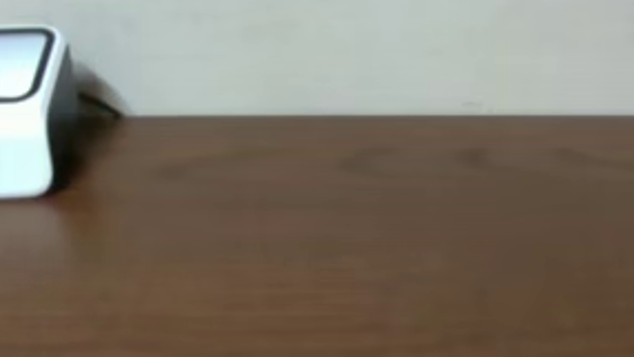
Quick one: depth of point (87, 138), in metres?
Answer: About 0.583 metres.
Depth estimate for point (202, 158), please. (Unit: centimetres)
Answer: About 54.5 centimetres.
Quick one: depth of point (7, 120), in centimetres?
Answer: About 47.5 centimetres.
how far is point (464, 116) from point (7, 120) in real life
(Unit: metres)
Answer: About 0.348 metres.
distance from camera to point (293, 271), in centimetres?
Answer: About 41.4 centimetres.
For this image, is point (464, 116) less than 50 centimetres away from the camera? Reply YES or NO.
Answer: NO.
